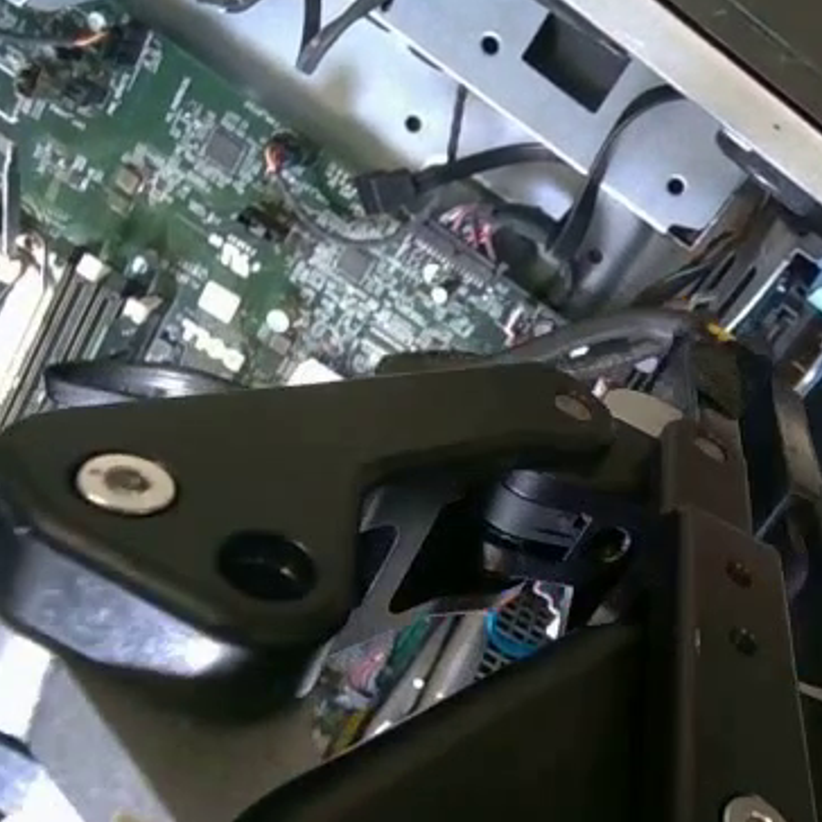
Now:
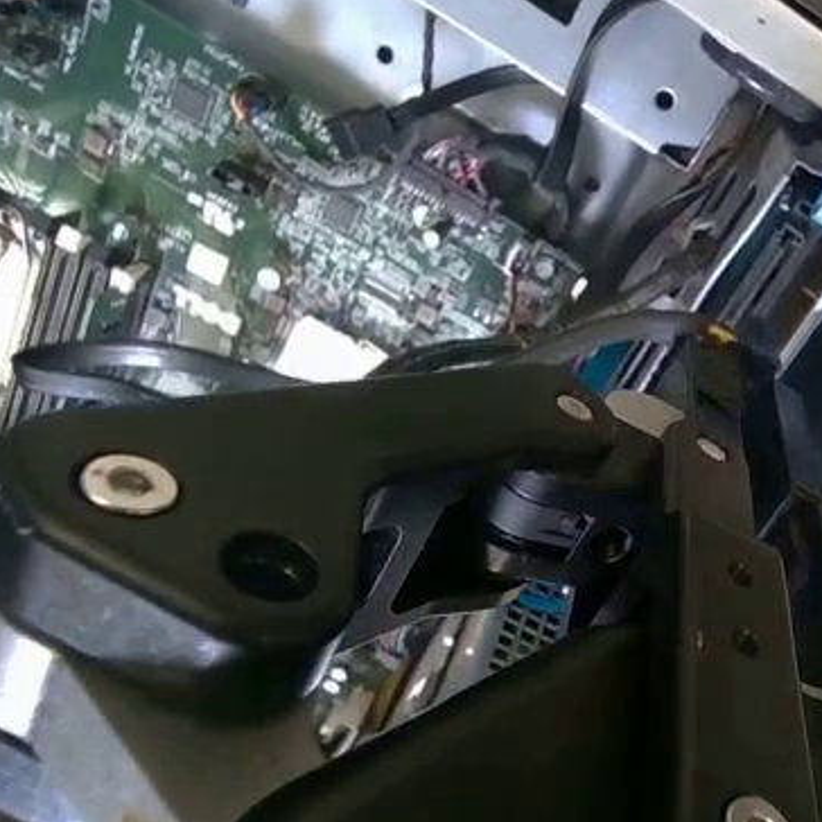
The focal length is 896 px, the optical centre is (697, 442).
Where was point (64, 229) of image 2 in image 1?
[86, 258]
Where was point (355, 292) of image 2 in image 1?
[359, 340]
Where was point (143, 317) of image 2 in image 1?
[149, 347]
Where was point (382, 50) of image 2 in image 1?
[411, 120]
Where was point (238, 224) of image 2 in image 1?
[254, 267]
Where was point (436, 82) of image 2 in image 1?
[461, 153]
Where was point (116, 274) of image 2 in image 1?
[131, 304]
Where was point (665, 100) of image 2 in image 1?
[676, 186]
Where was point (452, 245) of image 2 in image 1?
[458, 302]
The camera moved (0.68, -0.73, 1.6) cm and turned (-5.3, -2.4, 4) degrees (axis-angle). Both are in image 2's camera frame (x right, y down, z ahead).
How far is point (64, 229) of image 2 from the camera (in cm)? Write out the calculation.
Same point in image 1: (86, 258)
Lens distortion: too large to triangulate
Depth ≈ 30.6 cm
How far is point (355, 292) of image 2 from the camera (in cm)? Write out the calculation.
Same point in image 1: (359, 340)
Lens distortion: small
With the camera's turn undone = (359, 340) rotated by (5.3, 2.4, -4) degrees = (388, 280)
Shift in x = 388 − 355 = 33 px
Pixels from centre = 388 − 697 = -309 px
Depth = (focal length × move right − pixels from centre × move ahead) / shift = (896 × 0.68 − (-309) × 1.6) / 33 = (609.28 − (-494.4)) / 33 = 1103.68 / 33 = 33.4 cm
